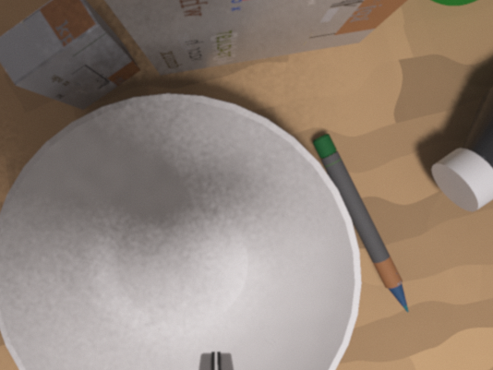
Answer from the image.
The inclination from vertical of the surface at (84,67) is 0°.
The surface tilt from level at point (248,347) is 39°.
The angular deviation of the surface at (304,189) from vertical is 35°.
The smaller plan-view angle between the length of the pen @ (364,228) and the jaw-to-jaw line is 62°.
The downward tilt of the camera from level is 85°.
